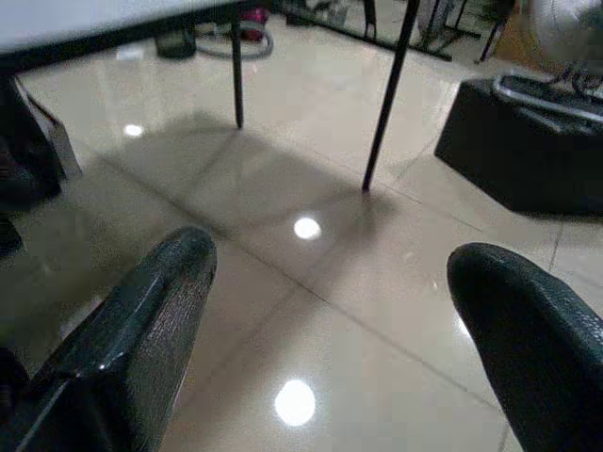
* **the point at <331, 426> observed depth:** 72cm.
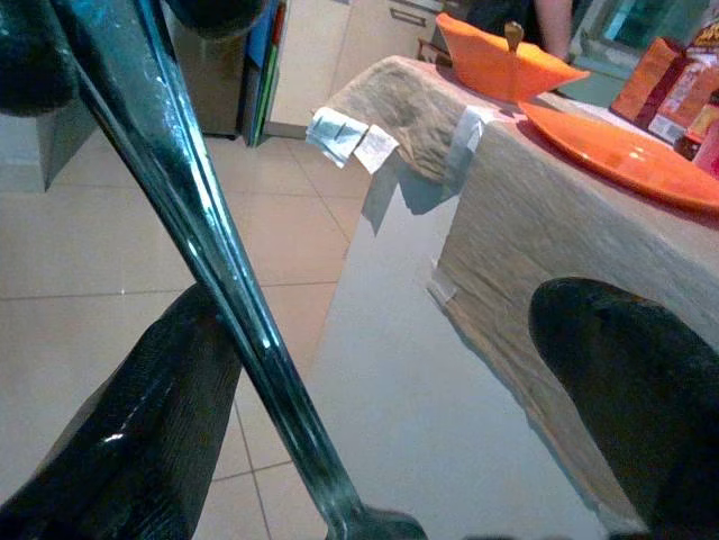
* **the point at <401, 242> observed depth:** 63cm.
